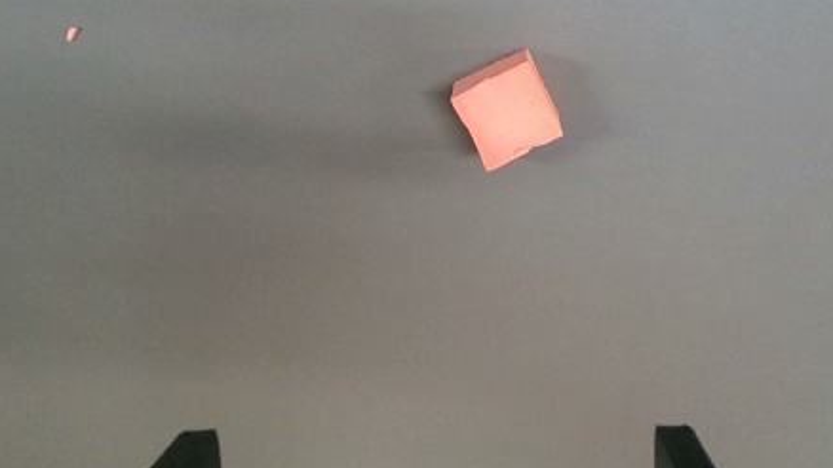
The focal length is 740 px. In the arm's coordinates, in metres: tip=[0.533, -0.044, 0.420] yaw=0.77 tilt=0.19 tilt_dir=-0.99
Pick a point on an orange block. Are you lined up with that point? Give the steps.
Orange block: at (506, 109)
Where the gripper would land: (484, 97)
Gap right in the picture ≈ 0.016 m
Gap up in the picture ≈ -0.009 m
Picture right, in the arm's axes = (cos(yaw), sin(yaw)) = (cos(0.77), sin(0.77)) = (0.718, 0.696)
Picture up, in the arm's axes = (-sin(yaw), cos(yaw)) = (-0.696, 0.718)
Move = gap right · picture right + gap up · picture up = 0.016 · (0.718, 0.696) + (-0.009) · (-0.696, 0.718) = (0.018, 0.005) m
Goal = tip + move = (0.533, -0.044) + (0.018, 0.005) = (0.551, -0.039) m
Length of the move = √(0.018² + 0.005²) = 0.019 m
Lined up (within 0.02 m)? 0.019 < 0.02, so yes
